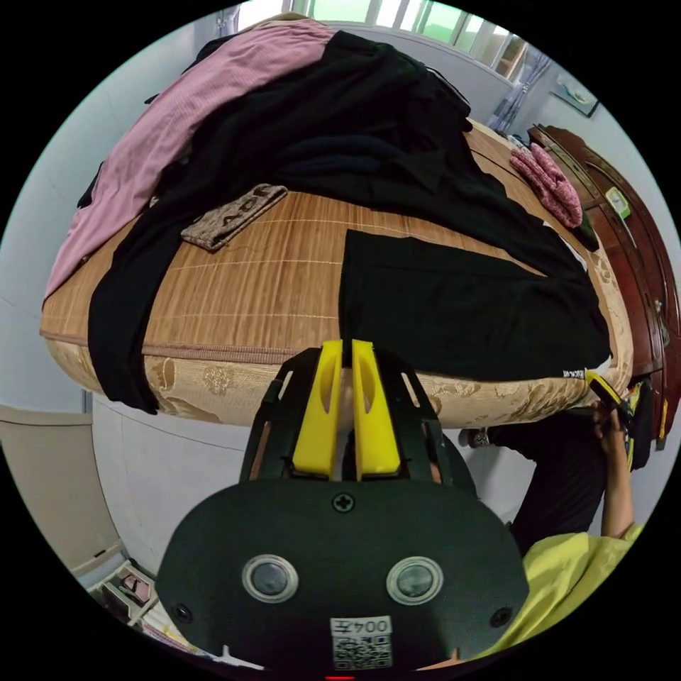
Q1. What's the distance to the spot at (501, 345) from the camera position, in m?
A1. 0.306 metres

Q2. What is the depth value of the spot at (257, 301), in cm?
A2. 27.8 centimetres

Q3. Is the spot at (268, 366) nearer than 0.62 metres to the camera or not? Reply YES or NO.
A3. YES

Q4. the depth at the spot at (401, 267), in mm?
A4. 311 millimetres

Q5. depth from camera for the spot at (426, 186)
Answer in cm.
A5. 33.3 centimetres

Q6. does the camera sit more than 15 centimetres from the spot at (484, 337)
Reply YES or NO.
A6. YES

